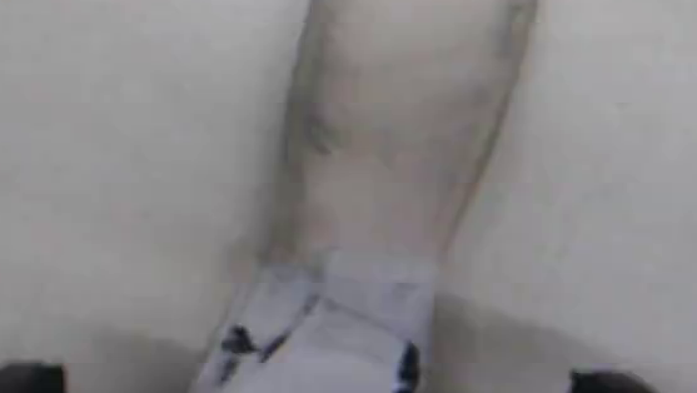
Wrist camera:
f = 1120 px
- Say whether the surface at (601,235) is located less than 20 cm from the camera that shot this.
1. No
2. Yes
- 2. Yes
